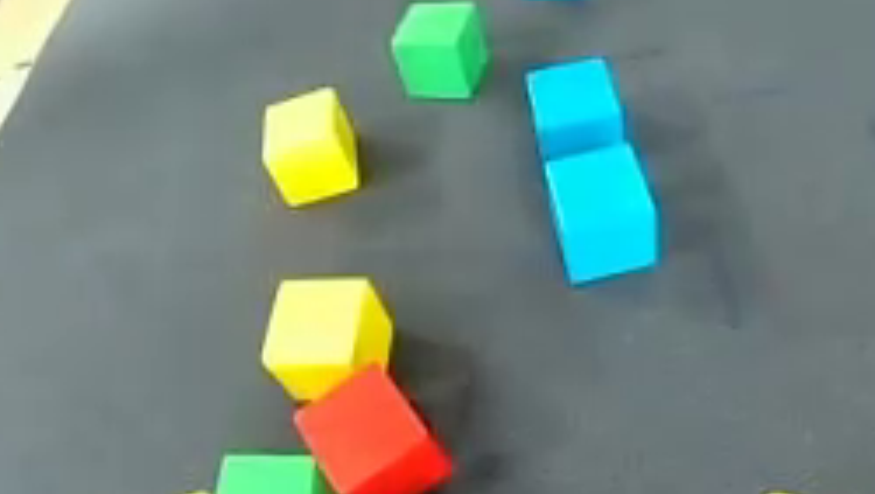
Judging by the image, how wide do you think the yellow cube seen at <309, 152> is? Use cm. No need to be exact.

About 4 cm across.

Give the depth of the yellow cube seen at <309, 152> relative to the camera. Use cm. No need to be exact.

It's 27 cm away.

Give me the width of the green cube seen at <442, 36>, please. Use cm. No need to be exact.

About 4 cm, judging by the image.

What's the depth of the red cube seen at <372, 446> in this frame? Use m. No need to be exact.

0.19 m, roughly.

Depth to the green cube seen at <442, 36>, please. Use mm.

Approximately 294 mm.

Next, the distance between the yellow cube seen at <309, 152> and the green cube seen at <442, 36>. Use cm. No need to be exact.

About 7 cm apart.

